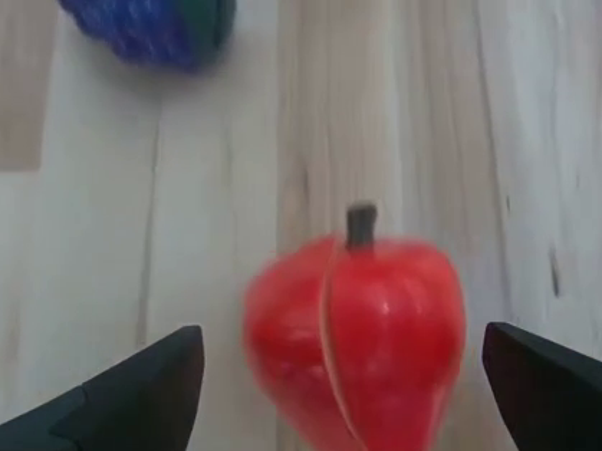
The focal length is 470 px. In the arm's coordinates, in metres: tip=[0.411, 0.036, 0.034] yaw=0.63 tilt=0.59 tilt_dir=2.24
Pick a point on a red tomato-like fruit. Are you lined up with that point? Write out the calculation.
Red tomato-like fruit: pixel (354, 308)
Going straight down, the gripper lands at: (345, 340)
Offset right in the image ~ 0.002 m
Offset up in the image ~ 0.007 m
Image right, in the arm's axes = (cos(yaw), sin(yaw)) = (cos(0.63), sin(0.63)) = (0.808, 0.589)
Image up, in the arm's axes = (-sin(yaw), cos(yaw)) = (-0.589, 0.808)
Move = offset right * image right + offset up * image up = 0.002 * (0.808, 0.589) + 0.007 * (-0.589, 0.808) = (-0.003, 0.007) m
Goal = tip + move = (0.411, 0.036) + (-0.003, 0.007) = (0.408, 0.043) m
Length of the move = sqrt((-0.003)**2 + 0.007**2) = 0.008 m
Lined up (within 0.02 m)? 0.008 < 0.02, so yes
